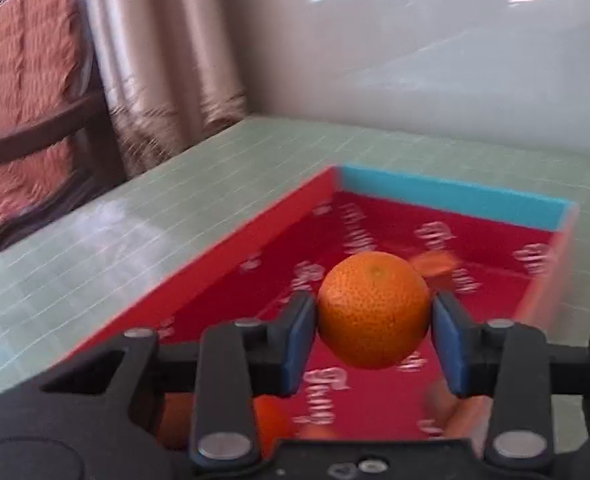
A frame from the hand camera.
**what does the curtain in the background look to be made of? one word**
Fabric

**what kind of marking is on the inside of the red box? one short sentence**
It has white, letter-like printing scattered over the red.

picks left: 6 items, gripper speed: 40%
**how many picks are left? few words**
6 items

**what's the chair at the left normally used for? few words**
Sitting on

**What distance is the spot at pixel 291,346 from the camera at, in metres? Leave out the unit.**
0.101

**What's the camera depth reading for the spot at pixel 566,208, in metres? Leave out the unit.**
0.230

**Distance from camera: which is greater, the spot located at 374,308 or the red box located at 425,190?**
red box

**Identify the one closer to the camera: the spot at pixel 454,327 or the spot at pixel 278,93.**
spot at pixel 454,327

